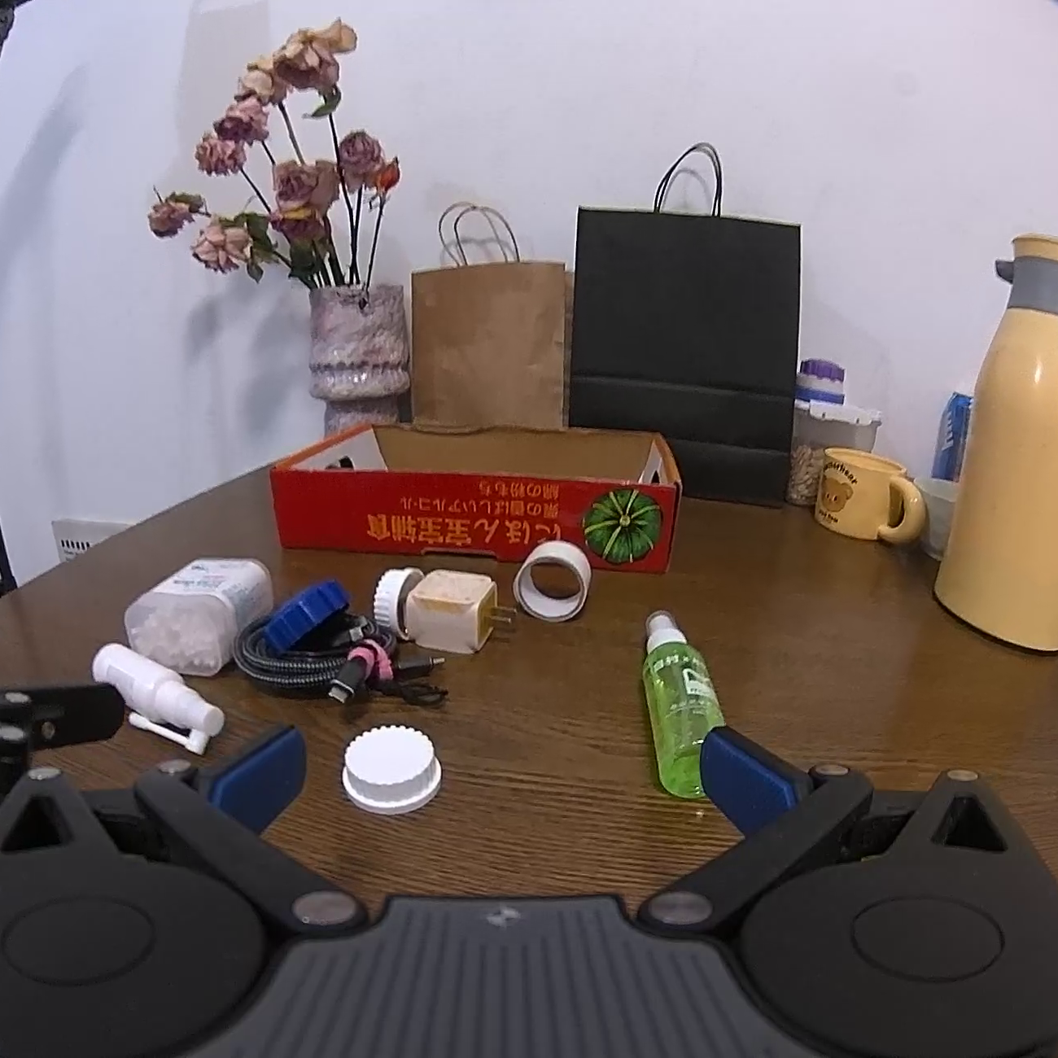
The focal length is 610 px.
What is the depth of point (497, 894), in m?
0.192
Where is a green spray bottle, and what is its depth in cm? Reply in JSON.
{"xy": [679, 709], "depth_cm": 24.7}
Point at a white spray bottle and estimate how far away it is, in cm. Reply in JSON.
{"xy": [159, 692], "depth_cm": 25.8}
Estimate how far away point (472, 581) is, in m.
0.358
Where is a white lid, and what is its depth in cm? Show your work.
Location: (392, 770)
Opposite edges: (343, 766), (441, 774)
Size in pixels = sqrt((441 - 343)^2 + (774 - 766)^2) = 98 px
Real size ≈ 4.0 cm
Distance = focal length * real size / size in pixels = 610 * 4.0 / 98 = 24.9 cm
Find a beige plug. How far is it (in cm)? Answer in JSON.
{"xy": [452, 615], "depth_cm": 33.6}
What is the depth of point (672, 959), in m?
0.048
